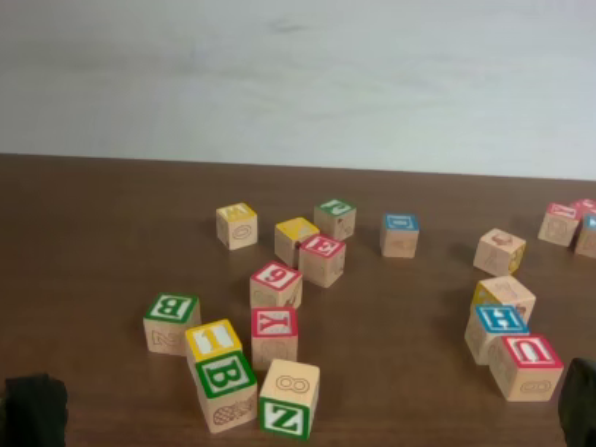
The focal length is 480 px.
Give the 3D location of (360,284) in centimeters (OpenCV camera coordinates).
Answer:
(5.4, 5.2, 40.9)

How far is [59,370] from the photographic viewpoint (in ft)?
1.029

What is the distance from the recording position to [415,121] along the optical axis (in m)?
0.590

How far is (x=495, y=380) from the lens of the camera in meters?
0.316

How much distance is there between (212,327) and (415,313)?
164 mm

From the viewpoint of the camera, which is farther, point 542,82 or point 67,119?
point 67,119

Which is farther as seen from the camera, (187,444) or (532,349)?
(532,349)

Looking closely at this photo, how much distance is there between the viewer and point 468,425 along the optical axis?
28.6 cm

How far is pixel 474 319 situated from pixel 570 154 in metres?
0.379

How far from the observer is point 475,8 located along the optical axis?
1.717 ft

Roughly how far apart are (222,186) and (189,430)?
33.7 cm

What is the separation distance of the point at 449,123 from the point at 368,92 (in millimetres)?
108

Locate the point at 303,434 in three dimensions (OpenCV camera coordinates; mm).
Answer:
(3, 122, 272)

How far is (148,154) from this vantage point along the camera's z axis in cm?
62.7

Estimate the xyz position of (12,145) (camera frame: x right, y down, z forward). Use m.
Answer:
(-0.381, -0.104, 0.630)

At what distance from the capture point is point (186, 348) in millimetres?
324

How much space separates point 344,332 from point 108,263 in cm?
21.9

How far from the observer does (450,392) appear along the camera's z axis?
12.19 inches

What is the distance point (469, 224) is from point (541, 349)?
21.9cm

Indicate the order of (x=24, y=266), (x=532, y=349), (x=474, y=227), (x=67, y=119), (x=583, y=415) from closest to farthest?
(x=583, y=415), (x=532, y=349), (x=24, y=266), (x=474, y=227), (x=67, y=119)

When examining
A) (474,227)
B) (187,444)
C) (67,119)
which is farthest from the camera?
(67,119)

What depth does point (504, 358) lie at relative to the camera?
0.305m

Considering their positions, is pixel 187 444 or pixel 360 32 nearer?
pixel 187 444
